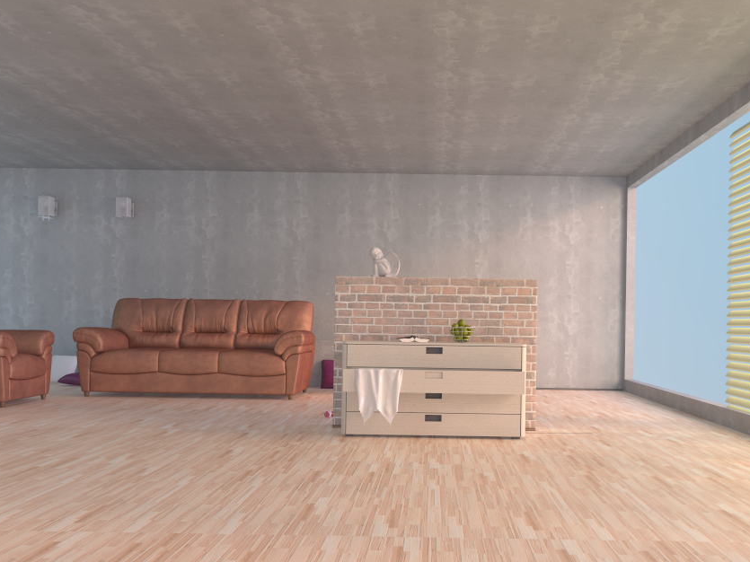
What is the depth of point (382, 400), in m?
4.857
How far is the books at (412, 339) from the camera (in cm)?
527.7
